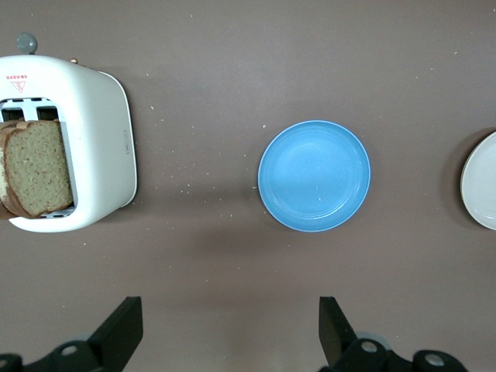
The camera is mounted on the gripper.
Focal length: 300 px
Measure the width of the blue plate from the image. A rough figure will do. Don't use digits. One hundred ninety-seven millimetres.
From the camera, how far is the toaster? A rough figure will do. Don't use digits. Three hundred fifty-five millimetres.
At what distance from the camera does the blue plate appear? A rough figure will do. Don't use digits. Five hundred forty-one millimetres.
